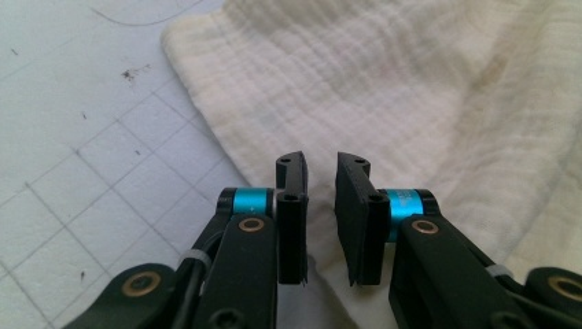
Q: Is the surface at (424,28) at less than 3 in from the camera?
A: Nope.
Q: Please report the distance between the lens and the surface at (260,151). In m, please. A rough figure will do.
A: The surface at (260,151) sits about 0.12 m away.
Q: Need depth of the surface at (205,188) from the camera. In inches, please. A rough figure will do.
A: Somewhere near 5 in.
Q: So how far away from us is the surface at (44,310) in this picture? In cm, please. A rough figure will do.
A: The depth is 9 cm.
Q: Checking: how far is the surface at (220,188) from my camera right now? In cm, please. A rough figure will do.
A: 12 cm or so.
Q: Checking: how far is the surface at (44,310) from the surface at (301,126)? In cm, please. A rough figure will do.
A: Just about 11 cm.
